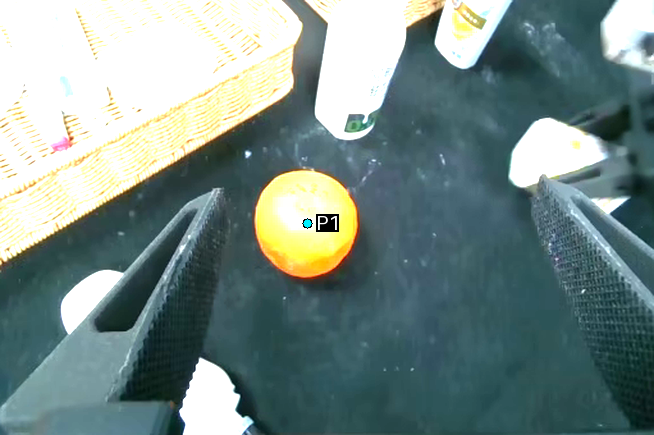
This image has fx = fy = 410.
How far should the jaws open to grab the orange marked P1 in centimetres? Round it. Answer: 7 centimeters.
